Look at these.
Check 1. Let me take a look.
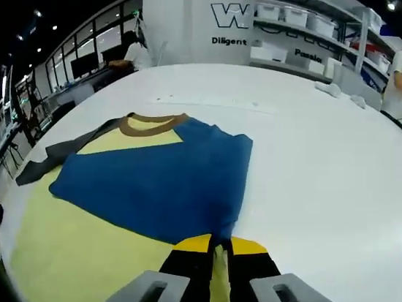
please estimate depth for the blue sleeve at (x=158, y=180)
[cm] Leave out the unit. 15.6
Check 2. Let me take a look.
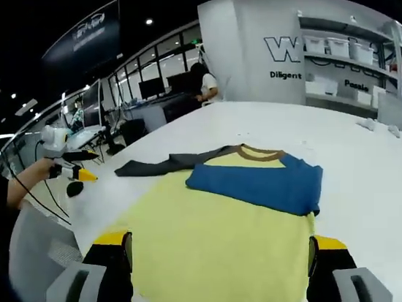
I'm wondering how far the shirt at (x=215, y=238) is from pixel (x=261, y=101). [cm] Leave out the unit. 268.6
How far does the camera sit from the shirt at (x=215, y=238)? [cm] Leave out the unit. 21.0
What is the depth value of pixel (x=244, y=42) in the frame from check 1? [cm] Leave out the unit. 186.2
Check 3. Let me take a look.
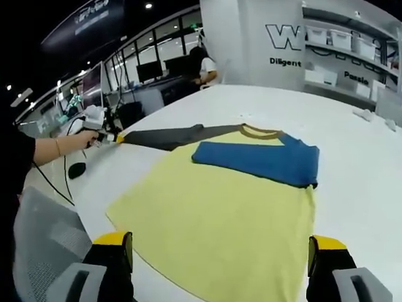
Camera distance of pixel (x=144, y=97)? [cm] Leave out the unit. 227.3
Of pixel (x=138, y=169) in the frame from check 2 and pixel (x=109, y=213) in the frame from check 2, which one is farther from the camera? pixel (x=138, y=169) in the frame from check 2
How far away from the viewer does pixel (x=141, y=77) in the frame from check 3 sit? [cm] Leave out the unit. 247.6
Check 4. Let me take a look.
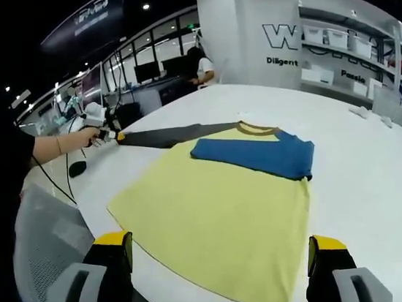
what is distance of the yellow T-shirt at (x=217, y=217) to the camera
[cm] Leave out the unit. 22.8
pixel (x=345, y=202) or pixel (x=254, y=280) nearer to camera pixel (x=254, y=280)
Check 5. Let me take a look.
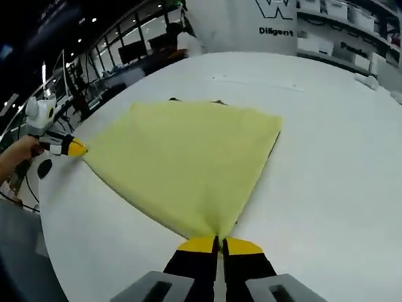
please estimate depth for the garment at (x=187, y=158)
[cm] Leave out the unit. 18.3
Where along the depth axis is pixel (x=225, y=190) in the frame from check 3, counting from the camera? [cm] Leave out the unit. 27.1
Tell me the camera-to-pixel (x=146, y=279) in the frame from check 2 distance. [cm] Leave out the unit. 16.0
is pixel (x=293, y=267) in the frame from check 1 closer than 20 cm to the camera Yes.
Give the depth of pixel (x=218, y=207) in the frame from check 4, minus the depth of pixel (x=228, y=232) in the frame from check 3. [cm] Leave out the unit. 4.2
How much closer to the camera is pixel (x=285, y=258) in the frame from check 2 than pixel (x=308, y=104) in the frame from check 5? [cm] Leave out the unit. 9.2
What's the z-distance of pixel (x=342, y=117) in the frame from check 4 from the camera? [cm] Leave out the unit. 46.2
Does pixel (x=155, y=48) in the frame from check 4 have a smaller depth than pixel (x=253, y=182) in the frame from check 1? No.
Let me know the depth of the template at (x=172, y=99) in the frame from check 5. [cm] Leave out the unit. 35.5
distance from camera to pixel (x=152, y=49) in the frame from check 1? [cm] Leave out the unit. 188.6
